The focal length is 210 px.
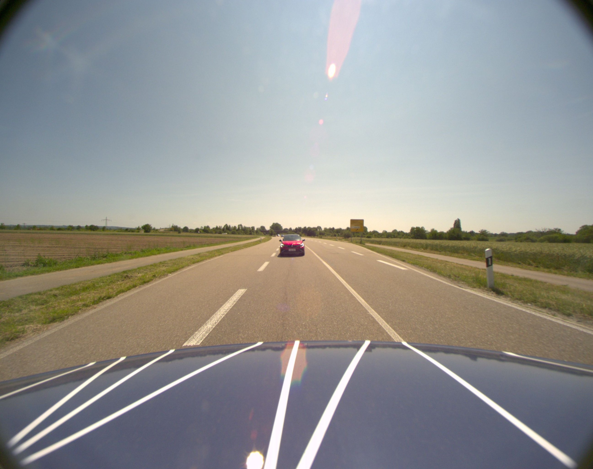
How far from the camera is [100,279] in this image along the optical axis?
26.9 ft

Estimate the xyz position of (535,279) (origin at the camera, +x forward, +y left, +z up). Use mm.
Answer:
(9517, -10867, -1953)

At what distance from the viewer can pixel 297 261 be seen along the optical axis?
12.8 metres

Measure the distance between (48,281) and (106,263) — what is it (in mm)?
4693

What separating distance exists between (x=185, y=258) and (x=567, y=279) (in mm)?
21397

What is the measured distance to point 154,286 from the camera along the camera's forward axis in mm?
7243

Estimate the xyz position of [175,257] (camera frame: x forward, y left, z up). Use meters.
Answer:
(15.64, 9.16, -1.58)

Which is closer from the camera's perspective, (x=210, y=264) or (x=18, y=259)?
(x=210, y=264)

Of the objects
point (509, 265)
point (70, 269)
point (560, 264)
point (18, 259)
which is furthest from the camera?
point (18, 259)

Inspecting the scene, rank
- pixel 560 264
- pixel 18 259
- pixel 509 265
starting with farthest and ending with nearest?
pixel 18 259, pixel 509 265, pixel 560 264

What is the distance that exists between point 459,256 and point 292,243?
53.4ft

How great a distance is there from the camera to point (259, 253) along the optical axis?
1825 centimetres

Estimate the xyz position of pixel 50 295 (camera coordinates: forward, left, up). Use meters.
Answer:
(5.97, 7.07, -1.68)

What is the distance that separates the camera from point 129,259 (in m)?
14.0

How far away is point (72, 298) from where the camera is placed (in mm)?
6038

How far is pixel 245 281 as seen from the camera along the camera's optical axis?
762 centimetres

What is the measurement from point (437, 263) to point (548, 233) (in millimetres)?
101899

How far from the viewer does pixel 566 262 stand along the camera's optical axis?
1168 cm

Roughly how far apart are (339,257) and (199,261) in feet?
31.4

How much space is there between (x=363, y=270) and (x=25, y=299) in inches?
435

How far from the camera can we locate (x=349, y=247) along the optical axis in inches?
891

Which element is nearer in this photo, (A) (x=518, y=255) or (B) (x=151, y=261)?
(B) (x=151, y=261)
